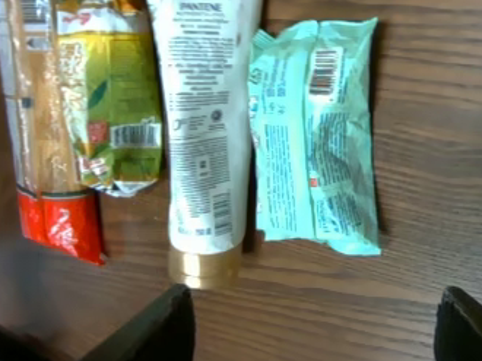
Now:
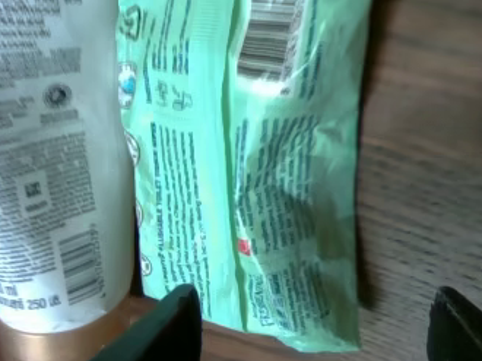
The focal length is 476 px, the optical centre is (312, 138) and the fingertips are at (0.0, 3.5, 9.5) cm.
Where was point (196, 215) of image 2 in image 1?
[288, 170]
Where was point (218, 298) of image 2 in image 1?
[300, 219]
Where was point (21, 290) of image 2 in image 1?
[192, 222]
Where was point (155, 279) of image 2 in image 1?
[264, 214]
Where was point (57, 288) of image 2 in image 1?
[210, 224]
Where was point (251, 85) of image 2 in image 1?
[315, 98]
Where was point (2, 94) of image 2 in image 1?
[195, 112]
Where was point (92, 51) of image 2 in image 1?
[234, 93]
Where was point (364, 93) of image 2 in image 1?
[372, 104]
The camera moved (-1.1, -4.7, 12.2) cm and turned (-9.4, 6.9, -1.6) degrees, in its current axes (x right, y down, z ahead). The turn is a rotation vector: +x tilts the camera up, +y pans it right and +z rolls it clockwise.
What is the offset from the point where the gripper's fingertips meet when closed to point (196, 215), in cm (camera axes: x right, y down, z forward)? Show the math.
Same point in image 1: (288, 170)
Lens distortion: small
Corrected for the turn = (288, 170) rotated by (9.4, -6.9, 1.6) degrees = (230, 90)
Shift in y = 90 − 215 = -125 px
Pixels from centre = 90 − 138 = -48 px
Depth = (focal length × move down − pixels from centre × move ahead) ÷ shift = (476 × (-4.7) − (-48) × 12.2) ÷ (-125) = (-2237.2 − (-585.6)) ÷ (-125) = -1651.6 ÷ (-125) = 13.2 cm
Right of the camera = (x − centre x) × depth ÷ focal length = (196 − 312) × 13.2 ÷ 476 = -3.2 cm
Down from the camera = (y − centre y) × depth ÷ focal length = (215 − 138) × 13.2 ÷ 476 = 2.1 cm
From the fingertips = (right, down, depth) − fingertips = (-3.2, 2.1, 13.2) − (0.0, 3.5, 9.5) = (-3.2, -1.4, 3.7) cm
Between the fingers? no
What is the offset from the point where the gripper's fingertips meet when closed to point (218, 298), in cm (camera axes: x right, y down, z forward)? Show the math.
Same point in image 1: (300, 219)
Lens distortion: small
Corrected for the turn = (300, 219) rotated by (9.4, -6.9, 1.6) degrees = (241, 139)
Shift in y = 139 − 298 = -159 px
Pixels from centre = 139 − 138 = 1 px
Depth = (focal length × move down − pixels from centre × move ahead) ÷ shift = (476 × (-4.7) − 1 × 12.2) ÷ (-159) = (-2237.2 − 12.2) ÷ (-159) = -2249.4 ÷ (-159) = 14.1 cm
Right of the camera = (x − centre x) × depth ÷ focal length = (218 − 312) × 14.1 ÷ 476 = -2.8 cm
Down from the camera = (y − centre y) × depth ÷ focal length = (298 − 138) × 14.1 ÷ 476 = 4.7 cm
From the fingertips = (right, down, depth) − fingertips = (-2.8, 4.7, 14.1) − (0.0, 3.5, 9.5) = (-2.8, 1.2, 4.6) cm
Between the fingers? no
